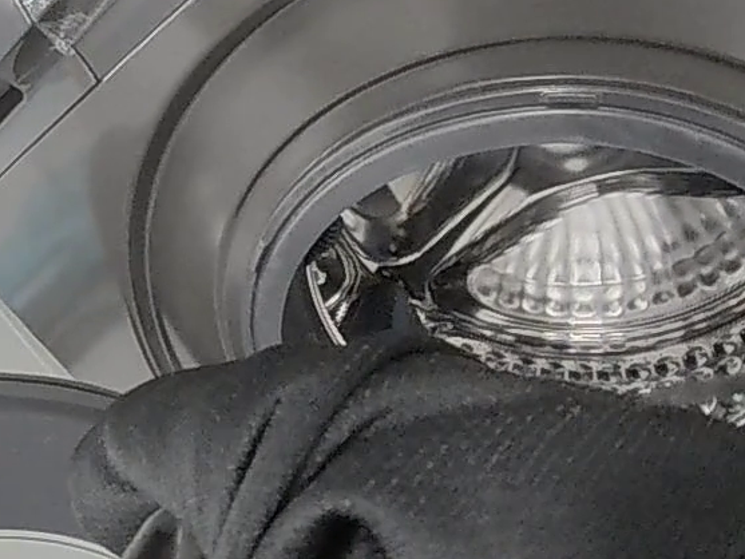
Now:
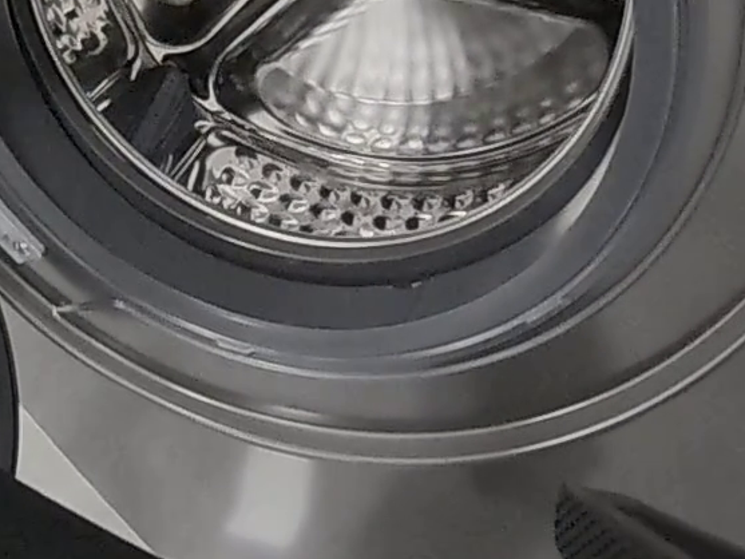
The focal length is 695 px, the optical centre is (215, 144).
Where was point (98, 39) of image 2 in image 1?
[325, 270]
